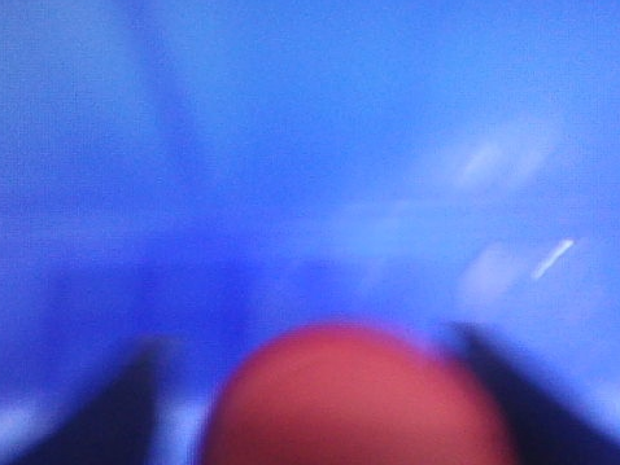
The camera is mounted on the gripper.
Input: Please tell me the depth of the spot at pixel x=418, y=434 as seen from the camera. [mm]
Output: approx. 95 mm
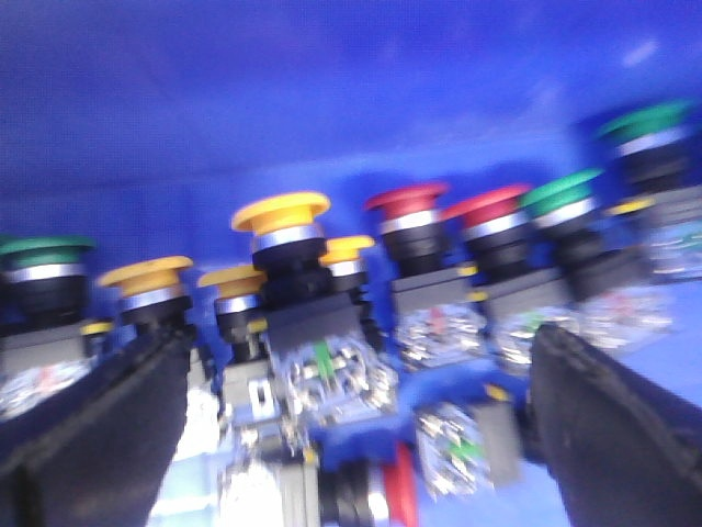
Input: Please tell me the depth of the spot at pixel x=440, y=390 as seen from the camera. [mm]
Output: approx. 236 mm
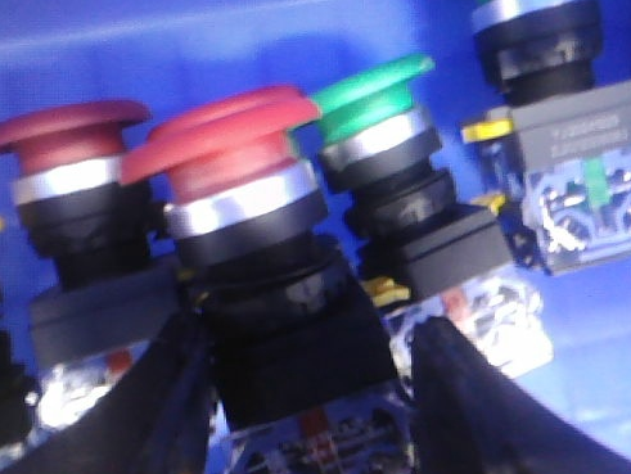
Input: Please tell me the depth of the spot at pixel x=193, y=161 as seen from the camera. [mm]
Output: approx. 118 mm
